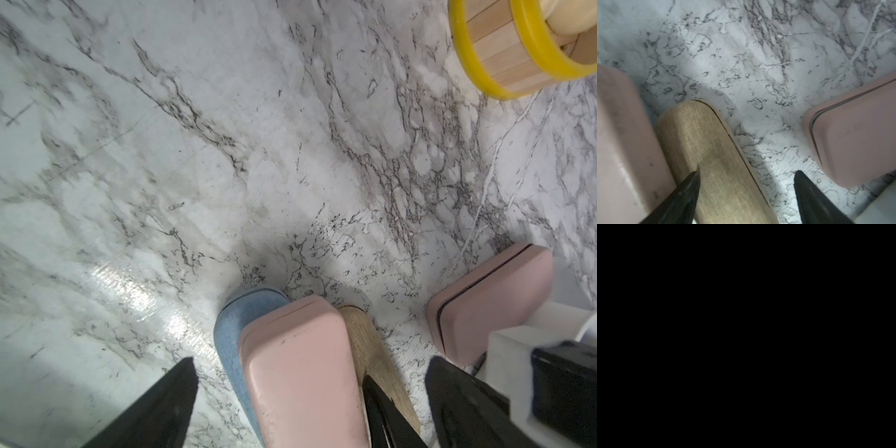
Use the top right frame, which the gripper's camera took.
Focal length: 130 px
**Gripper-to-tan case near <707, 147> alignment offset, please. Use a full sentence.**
Pointing the fingers straight at the tan case near <707, 147> calls for a shift of 3.3 centimeters left and 1.6 centimeters up.

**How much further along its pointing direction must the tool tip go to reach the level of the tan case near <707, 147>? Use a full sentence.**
Depth-wise, along the approach, the tan case near <707, 147> lies in front of the fingers by 1.6 centimeters.

